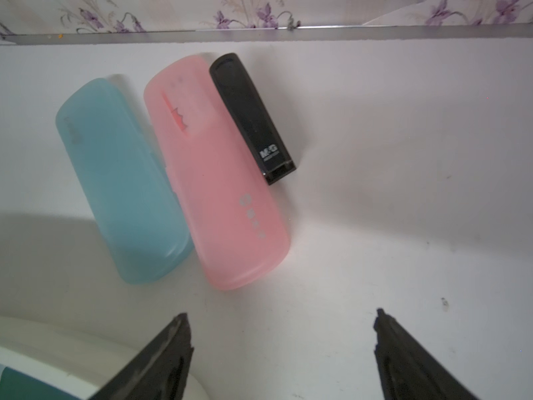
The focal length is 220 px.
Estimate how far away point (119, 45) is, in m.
0.28
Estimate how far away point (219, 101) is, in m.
0.21
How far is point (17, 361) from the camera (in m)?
0.12
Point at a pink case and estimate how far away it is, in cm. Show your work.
Pixel: (216, 173)
Opposite edges: (172, 64), (257, 278)
Size in the image = √((257 - 172)² + (278 - 64)²) = 230 px
True size ≈ 22.1 cm
Distance from the camera = focal length · true size / size in the image = 220 · 22.1 / 230 = 21.1 cm
